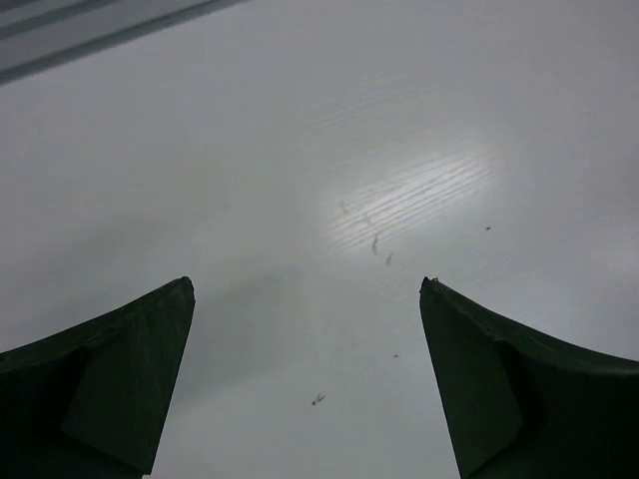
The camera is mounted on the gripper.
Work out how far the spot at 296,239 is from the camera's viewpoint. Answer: 30 centimetres.
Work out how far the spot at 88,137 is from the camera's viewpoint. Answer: 28 centimetres.
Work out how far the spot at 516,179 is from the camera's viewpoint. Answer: 34 centimetres.
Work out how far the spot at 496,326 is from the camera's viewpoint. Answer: 9 centimetres.
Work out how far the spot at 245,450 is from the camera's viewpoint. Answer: 30 centimetres.
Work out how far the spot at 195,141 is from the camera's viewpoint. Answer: 29 centimetres.
